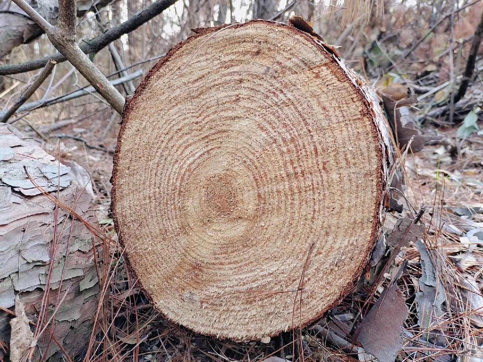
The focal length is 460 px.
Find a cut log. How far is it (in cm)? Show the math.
Pixel: (249, 179)
Opposite edges: (230, 336), (269, 23)
Size in the image = sqrt((269 - 230)^2 + (336 - 23)^2) = 315 px
Real size: about 28.0 cm
Depth = focal length * real size / size in the image = 460 * 28.0 / 315 = 40.9 cm
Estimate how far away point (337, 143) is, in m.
0.384
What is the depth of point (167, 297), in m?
0.442
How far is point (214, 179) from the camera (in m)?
0.423
